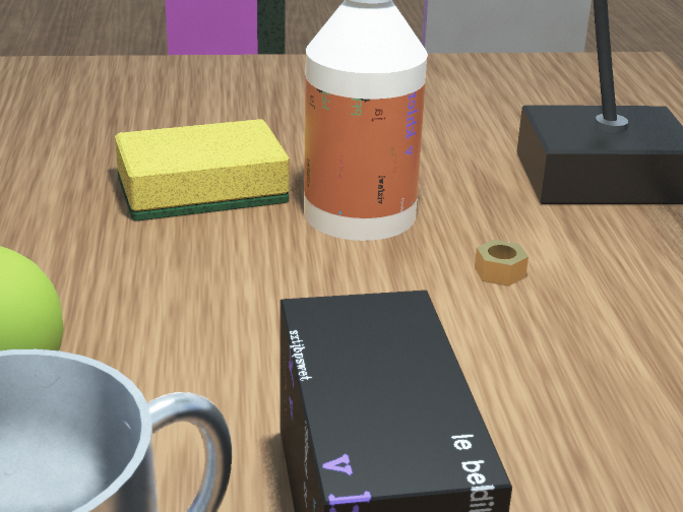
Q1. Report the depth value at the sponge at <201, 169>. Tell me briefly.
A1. Approximately 0.650 m.

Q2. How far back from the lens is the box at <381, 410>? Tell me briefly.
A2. Maybe 0.387 m.

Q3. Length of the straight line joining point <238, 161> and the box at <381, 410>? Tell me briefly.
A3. Somewhere around 0.303 m.

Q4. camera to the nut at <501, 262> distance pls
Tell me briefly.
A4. That's 0.596 m.

